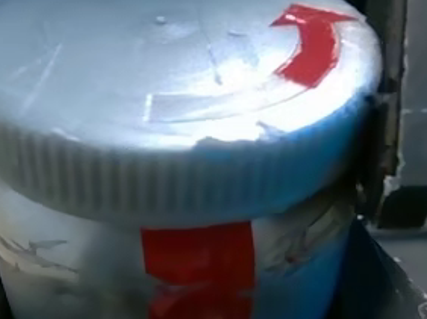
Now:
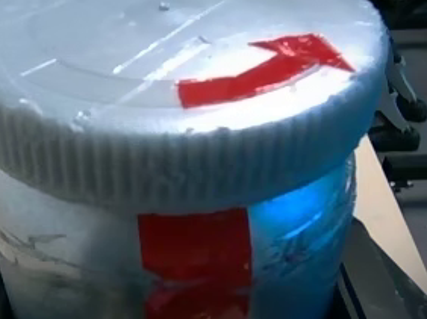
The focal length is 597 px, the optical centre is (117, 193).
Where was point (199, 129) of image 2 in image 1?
moved
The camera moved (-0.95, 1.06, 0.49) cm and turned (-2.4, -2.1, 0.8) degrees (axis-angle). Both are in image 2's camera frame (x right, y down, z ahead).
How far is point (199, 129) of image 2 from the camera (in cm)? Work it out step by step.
In image 1: it moved, so can't triangulate
Estimated depth ≈ 6.4 cm
